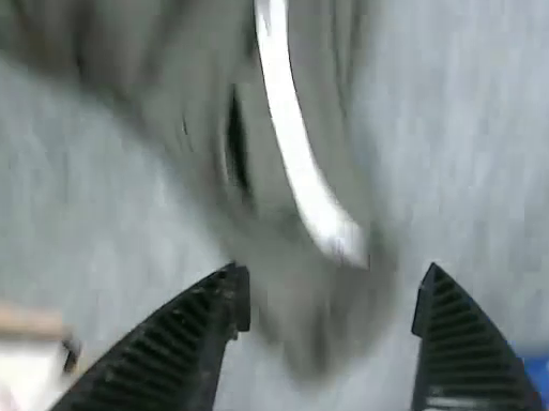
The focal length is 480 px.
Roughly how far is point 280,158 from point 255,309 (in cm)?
8.0

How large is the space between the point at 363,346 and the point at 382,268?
0.153ft

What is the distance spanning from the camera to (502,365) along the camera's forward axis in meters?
0.093

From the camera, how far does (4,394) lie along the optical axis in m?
0.238

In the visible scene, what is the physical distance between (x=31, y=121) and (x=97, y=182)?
0.036 m

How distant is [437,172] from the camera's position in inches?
8.67

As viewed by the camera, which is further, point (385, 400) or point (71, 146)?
point (385, 400)

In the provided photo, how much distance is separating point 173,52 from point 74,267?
111 millimetres

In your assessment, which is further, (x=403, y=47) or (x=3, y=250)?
(x=3, y=250)

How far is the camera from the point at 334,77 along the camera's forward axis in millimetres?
203

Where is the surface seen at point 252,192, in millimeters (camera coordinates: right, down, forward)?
(-10, -6, 221)

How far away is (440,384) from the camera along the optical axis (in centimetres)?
8.8

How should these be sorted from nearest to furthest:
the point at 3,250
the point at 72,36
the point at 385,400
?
1. the point at 72,36
2. the point at 3,250
3. the point at 385,400

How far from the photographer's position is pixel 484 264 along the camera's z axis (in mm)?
239

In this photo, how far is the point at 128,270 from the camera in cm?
23.3

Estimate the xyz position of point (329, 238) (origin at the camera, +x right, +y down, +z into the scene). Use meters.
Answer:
(0.026, 0.016, 0.230)

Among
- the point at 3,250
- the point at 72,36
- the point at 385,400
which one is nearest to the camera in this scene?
the point at 72,36

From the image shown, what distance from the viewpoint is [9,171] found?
0.213m

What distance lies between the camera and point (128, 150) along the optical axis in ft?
0.696

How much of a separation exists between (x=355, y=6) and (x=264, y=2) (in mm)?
36

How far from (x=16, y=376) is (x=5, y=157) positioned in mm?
106

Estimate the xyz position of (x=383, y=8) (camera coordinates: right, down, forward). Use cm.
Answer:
(4.3, -7.8, 19.4)
